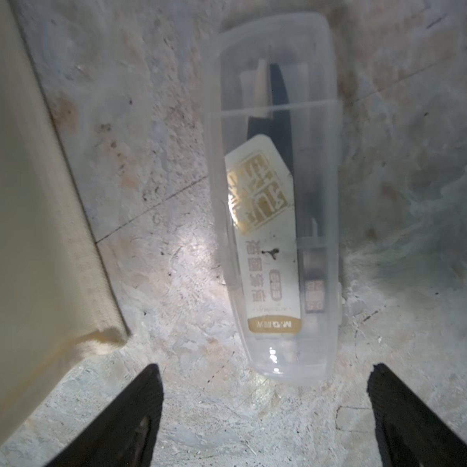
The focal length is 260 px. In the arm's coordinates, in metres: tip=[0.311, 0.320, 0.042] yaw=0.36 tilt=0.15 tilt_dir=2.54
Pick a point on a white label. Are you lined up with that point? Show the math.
White label: at (260, 177)
Spot straight below the gripper: (263, 341)
Offset right in the image ≈ -0.003 m
Offset up in the image ≈ 0.065 m
Image right, in the arm's axes = (cos(yaw), sin(yaw)) = (cos(0.36), sin(0.36)) = (0.936, 0.352)
Image up, in the arm's axes = (-sin(yaw), cos(yaw)) = (-0.352, 0.936)
Move = offset right × image right + offset up × image up = -0.003 × (0.936, 0.352) + 0.065 × (-0.352, 0.936) = (-0.026, 0.060) m
Target = tip + move = (0.311, 0.320) + (-0.026, 0.060) = (0.285, 0.380) m
Length of the move = √((-0.026)² + 0.060²) = 0.065 m
Lined up (within 0.02 m)? 0.065 ≥ 0.02, so no
